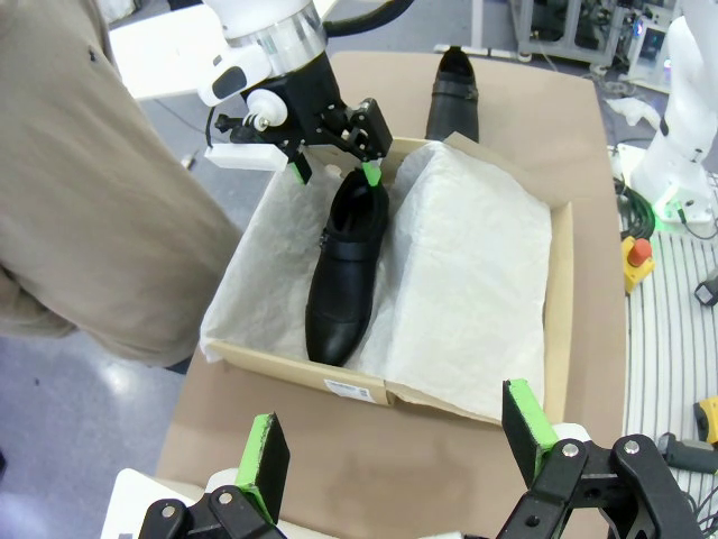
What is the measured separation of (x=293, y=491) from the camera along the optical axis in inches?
18.01

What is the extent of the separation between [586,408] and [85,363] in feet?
6.641

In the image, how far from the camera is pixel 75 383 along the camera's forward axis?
1599 millimetres

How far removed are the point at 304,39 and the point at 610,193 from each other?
55.7 cm

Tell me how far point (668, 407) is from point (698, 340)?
155mm

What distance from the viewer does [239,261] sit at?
1.555 ft

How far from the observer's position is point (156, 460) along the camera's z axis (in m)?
1.397

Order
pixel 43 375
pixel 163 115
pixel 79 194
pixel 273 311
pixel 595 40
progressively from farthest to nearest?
1. pixel 163 115
2. pixel 595 40
3. pixel 43 375
4. pixel 273 311
5. pixel 79 194

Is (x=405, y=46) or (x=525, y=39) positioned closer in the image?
(x=525, y=39)

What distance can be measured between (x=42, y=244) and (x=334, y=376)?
0.374 metres

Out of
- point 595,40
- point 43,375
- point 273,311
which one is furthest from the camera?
point 595,40

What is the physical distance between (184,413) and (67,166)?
0.361 metres

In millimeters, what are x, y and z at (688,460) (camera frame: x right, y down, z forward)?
(530, 298, 453)

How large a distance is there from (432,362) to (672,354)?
52.4cm

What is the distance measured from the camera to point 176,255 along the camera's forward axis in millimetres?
593

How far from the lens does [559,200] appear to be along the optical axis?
556 millimetres

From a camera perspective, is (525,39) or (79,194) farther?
(525,39)

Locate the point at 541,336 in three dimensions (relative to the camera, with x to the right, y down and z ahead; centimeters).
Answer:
(23.9, 8.0, 49.8)

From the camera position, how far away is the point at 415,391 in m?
0.386

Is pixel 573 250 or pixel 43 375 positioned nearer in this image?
pixel 573 250

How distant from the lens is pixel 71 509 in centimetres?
131.5

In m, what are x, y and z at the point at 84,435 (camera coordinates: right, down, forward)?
(-1.263, 0.732, 1.477)

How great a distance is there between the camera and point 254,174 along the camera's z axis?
6.342ft
